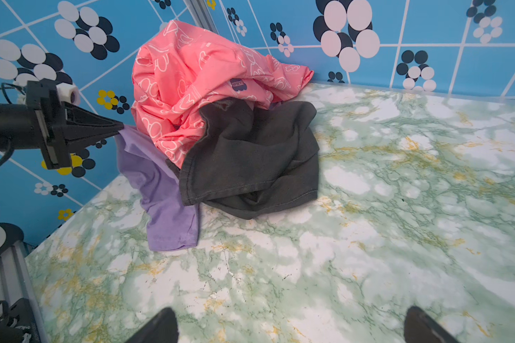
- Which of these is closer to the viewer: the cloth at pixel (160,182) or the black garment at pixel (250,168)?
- The black garment
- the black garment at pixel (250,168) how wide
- About 22.5 cm
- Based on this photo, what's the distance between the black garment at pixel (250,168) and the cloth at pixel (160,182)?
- About 21.6 cm
